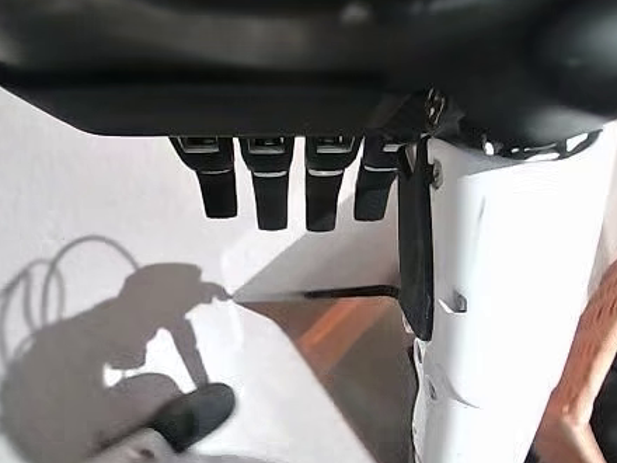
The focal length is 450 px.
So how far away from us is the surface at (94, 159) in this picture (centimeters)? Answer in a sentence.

The estimated depth of the surface at (94, 159) from the camera is 60.1 centimeters.

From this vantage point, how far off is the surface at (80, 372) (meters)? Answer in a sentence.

From where the picture was taken, the surface at (80, 372) is about 0.551 meters away.

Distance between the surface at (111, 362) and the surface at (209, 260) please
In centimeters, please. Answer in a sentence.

The 3D distance between the surface at (111, 362) and the surface at (209, 260) comes to 18.0 centimeters.

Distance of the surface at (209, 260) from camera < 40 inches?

yes

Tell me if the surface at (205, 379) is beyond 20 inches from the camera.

yes

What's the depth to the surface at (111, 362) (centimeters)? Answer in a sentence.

In camera coordinates, the surface at (111, 362) has a depth of 56.5 centimeters.

